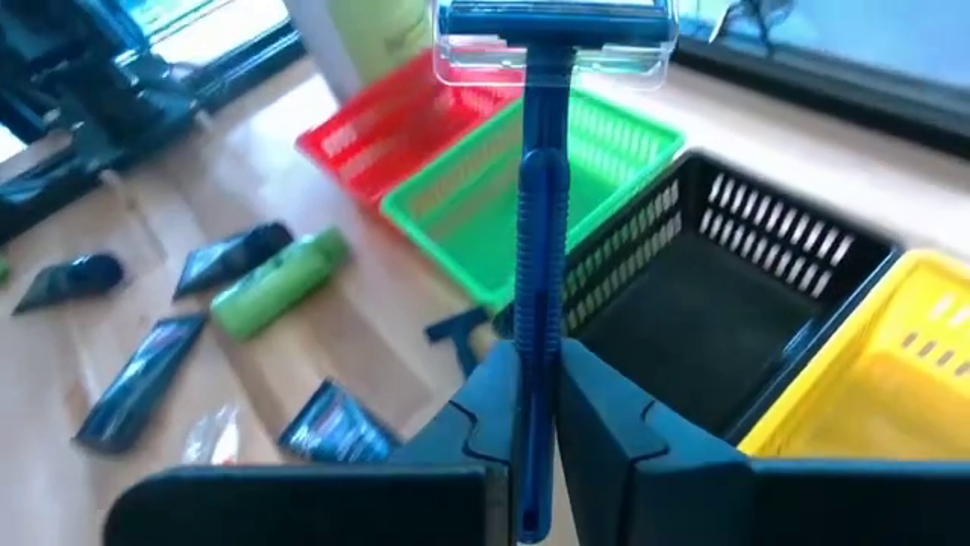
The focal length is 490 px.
Q: To narrow the gap between the green bottle near (284,279) and the blue razor near (547,37) by nudging only the blue razor near (547,37), which side of the blue razor near (547,37) do you touch, right or left, in the camera's view?
A) left
B) right
A: B
Q: Imagine a barrier running down the left edge of the frame. Which would be nearer to it sideways, the green bottle near (284,279) or the blue razor near (547,37)?
A) the green bottle
B) the blue razor
A: A
Q: If a loop walks image rows from top to bottom, which of the blue razor near (547,37) or the green bottle near (284,279) does it hit last?
A) the green bottle
B) the blue razor
A: A
